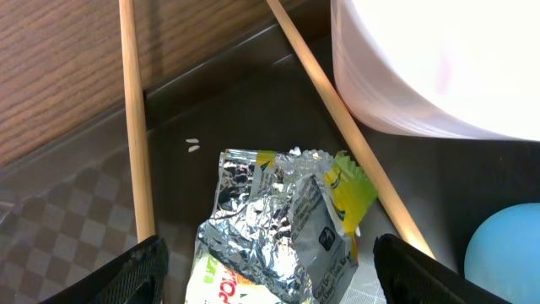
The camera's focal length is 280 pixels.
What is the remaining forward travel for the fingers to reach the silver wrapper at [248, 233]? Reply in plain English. Moving straight along its axis, the tool tip reaches the level of the silver wrapper at [248, 233] after 1.2 cm.
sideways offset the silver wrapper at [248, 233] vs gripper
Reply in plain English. Laterally, the silver wrapper at [248, 233] lies away from the gripper tips by 0.8 cm to the left.
